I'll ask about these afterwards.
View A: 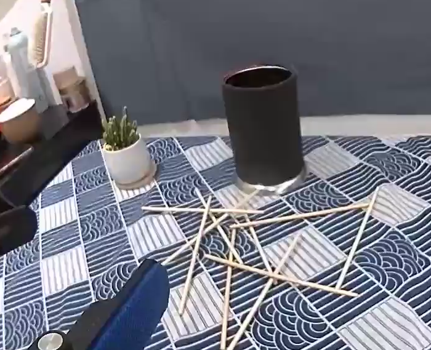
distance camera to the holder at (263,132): 19.8 in
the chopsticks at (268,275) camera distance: 16.0 in
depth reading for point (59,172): 30.0 in
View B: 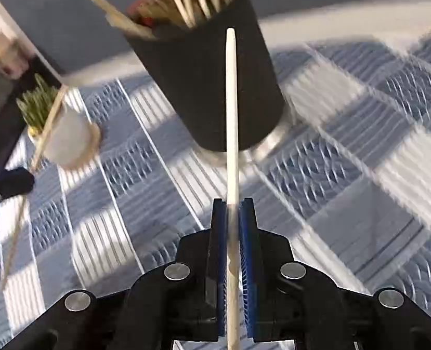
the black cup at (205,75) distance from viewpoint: 9.1 in
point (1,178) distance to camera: 8.2 in
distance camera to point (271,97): 11.2 in
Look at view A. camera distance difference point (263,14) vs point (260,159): 4.1 in
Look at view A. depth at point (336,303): 14.4 in
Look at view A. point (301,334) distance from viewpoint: 13.6 in
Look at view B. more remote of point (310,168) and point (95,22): Point (95,22)
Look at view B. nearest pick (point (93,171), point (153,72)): Point (153,72)
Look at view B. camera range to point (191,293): 3.1 in
